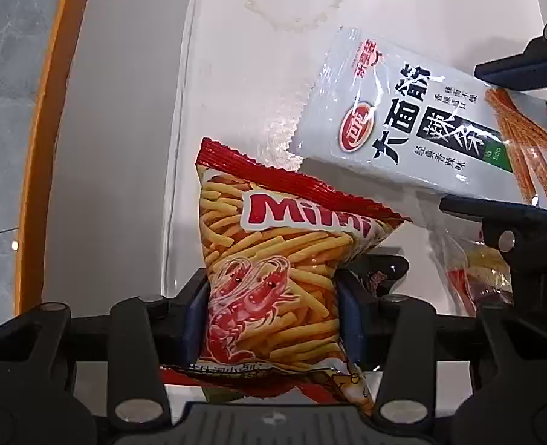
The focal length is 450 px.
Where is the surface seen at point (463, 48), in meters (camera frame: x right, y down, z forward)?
(0.102, -0.091, 0.212)

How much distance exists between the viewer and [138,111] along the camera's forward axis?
17.9 centimetres

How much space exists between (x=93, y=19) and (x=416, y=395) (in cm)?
14.4

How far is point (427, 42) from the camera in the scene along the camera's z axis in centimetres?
21.5

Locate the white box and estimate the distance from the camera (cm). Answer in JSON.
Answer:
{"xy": [126, 83], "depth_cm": 16.6}

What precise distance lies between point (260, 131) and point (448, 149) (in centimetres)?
9.7

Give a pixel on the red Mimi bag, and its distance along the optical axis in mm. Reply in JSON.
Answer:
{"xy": [271, 252], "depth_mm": 133}

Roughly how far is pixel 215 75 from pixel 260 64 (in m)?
0.025

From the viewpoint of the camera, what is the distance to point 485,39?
0.210m

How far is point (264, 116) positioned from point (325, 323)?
0.427 feet

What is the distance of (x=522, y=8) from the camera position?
0.682ft

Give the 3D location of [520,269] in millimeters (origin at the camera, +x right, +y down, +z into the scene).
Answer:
(70, 15, 114)

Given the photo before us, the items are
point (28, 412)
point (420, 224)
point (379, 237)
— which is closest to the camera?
point (28, 412)

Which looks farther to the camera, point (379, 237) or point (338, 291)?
point (379, 237)

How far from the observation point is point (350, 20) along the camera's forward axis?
0.221 m

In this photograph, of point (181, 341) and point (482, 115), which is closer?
point (181, 341)

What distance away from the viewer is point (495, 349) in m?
0.075

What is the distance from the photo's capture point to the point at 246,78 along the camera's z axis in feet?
0.740

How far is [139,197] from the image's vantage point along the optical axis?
190 mm
